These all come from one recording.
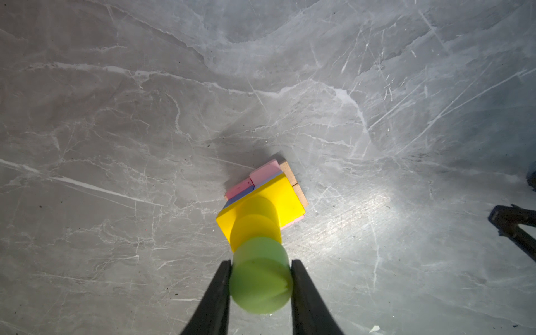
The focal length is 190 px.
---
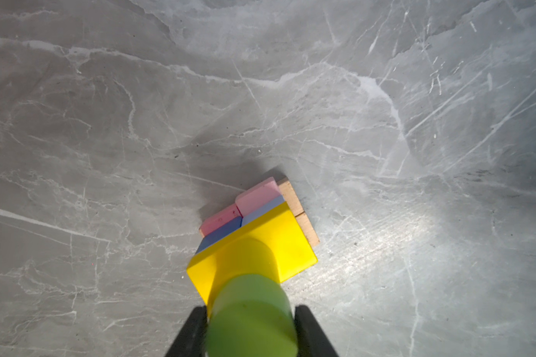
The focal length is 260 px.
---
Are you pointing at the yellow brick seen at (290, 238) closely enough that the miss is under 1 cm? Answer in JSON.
{"result": false}
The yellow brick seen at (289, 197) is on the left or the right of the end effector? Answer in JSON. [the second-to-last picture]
{"result": "right"}
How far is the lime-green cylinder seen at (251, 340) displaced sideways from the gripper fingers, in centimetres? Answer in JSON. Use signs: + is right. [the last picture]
{"right_cm": 0.1}
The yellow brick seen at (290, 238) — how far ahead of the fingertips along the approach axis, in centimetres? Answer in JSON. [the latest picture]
{"result_cm": 3.8}
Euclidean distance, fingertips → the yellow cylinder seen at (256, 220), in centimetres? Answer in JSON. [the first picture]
{"result_cm": 2.4}
